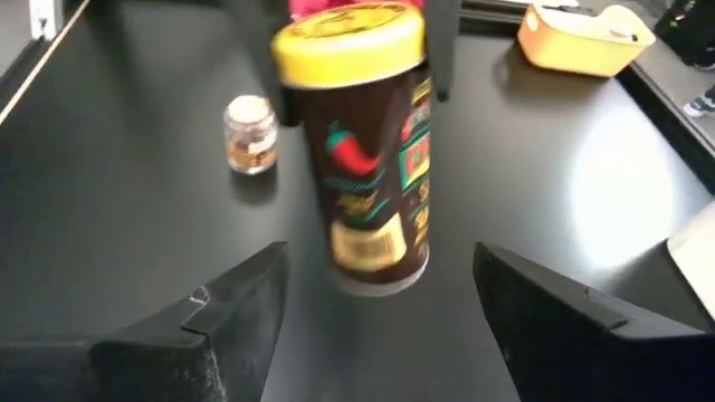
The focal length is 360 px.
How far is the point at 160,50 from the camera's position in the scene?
40.1 centimetres

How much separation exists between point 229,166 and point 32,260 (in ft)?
0.488

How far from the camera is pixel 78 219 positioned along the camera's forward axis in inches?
10.50

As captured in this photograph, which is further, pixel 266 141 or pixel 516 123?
pixel 516 123

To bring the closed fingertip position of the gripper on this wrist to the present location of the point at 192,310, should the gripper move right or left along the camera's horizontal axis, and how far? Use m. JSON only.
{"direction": "left", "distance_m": 0.040}

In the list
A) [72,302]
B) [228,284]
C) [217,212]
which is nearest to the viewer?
[228,284]

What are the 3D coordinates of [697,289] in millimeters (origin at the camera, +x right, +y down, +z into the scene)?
(291, 78, 307)

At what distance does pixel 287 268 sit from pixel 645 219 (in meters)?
0.398

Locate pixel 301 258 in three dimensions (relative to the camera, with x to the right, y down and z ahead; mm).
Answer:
(-41, 45, 276)

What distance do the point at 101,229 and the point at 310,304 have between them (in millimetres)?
163

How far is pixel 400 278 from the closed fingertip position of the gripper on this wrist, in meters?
0.051

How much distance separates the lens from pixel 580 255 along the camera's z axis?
318mm

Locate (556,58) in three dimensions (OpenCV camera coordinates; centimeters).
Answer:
(27.1, -18.8, 48.5)

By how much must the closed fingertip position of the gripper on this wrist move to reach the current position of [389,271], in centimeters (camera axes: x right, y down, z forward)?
(0.4, 1.2, 4.5)

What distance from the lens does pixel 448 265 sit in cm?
29.2

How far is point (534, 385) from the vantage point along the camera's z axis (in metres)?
0.078

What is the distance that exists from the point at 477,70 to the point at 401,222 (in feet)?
1.325

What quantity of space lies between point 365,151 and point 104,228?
0.242 metres

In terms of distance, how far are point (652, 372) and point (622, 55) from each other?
1.885 ft

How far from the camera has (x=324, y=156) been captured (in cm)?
12.3

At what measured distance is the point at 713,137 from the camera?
0.430 meters

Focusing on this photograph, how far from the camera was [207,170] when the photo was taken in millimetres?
312

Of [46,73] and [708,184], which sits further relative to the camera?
[708,184]

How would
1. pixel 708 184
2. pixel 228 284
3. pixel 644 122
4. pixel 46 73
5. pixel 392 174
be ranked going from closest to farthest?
pixel 228 284 → pixel 392 174 → pixel 46 73 → pixel 708 184 → pixel 644 122

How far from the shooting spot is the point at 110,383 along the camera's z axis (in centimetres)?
3.8

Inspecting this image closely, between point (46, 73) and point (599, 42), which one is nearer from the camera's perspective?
point (46, 73)

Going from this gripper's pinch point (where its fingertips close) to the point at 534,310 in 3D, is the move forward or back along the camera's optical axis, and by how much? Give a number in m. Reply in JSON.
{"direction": "back", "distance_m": 0.032}
